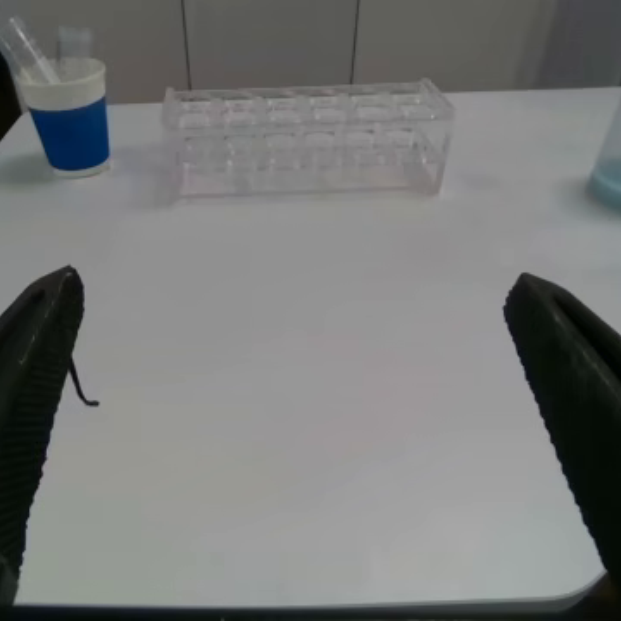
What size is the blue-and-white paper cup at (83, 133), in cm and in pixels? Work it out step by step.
True size ≈ 10.2 cm
Edge pixels: (57, 68), (100, 172)
Size in pixels = √((100 - 57)² + (172 - 68)²) = 113 px
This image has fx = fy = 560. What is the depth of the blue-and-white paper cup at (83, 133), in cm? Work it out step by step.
Depth = focal length × true size / size in pixels = 560 × 10.2 / 113 = 50.5 cm
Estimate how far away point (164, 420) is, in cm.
30.7
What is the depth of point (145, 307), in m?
0.380
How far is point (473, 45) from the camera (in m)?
1.137
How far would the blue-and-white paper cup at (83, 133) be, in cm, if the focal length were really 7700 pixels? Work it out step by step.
Depth = focal length × true size / size in pixels = 7700 × 10.2 / 113 = 695.0 cm
